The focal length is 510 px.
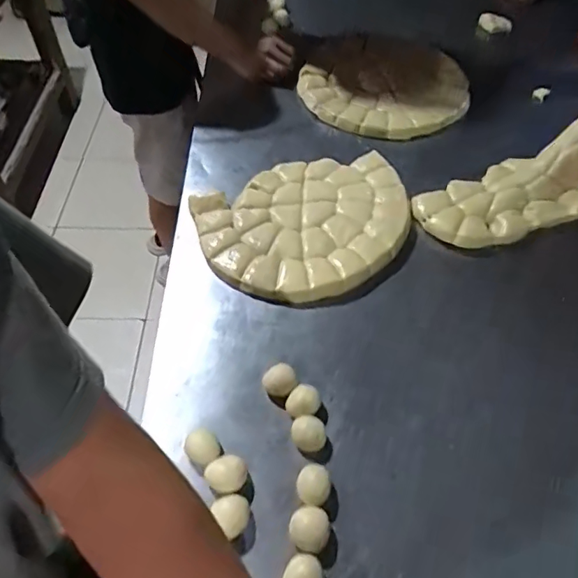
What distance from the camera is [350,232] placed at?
0.722 m

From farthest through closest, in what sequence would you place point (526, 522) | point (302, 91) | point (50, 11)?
1. point (50, 11)
2. point (302, 91)
3. point (526, 522)

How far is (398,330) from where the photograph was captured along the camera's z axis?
0.640 m

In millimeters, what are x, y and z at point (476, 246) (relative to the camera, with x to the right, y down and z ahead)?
(273, -62, 739)

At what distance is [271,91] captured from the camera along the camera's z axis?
0.999 metres

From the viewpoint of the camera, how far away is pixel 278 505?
52.5cm

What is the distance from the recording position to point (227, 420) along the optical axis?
588 millimetres

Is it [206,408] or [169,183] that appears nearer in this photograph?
[206,408]

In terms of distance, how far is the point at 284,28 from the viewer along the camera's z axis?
3.869 feet

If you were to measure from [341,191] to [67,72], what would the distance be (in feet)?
7.497

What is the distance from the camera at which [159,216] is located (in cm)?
156.6

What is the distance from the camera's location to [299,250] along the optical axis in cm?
70.1

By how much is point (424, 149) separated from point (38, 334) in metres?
0.750

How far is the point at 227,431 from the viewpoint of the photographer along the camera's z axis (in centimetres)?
57.9

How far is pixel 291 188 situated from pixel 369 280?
20.6 centimetres

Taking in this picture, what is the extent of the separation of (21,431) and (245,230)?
19.44 inches

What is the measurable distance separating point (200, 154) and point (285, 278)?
343mm

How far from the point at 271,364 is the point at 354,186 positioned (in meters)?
0.330

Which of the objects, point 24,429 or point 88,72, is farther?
point 88,72

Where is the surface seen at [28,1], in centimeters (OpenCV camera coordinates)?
(-112.0, -123.7, 217.5)

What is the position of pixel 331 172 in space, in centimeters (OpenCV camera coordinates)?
(6.8, -18.3, 79.9)

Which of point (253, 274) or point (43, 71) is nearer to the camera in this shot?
point (253, 274)

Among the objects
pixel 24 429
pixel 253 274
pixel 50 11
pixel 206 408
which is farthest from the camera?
pixel 50 11
